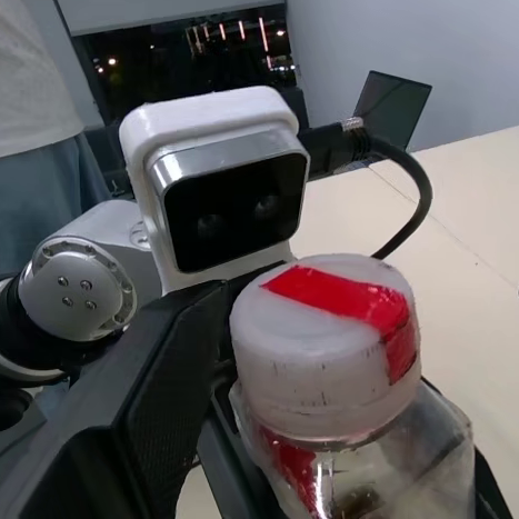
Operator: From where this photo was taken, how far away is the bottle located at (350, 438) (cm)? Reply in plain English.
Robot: The bottle located at (350, 438) sits 7.7 centimetres from the camera.
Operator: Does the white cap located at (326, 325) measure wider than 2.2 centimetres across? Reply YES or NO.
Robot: YES
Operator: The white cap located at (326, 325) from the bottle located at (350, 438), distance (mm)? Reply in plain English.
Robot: Measured point to point, the white cap located at (326, 325) and the bottle located at (350, 438) are 21 millimetres apart.
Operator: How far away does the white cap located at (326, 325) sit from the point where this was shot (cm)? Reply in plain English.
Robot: Looking through the camera, the white cap located at (326, 325) is about 7.5 centimetres away.
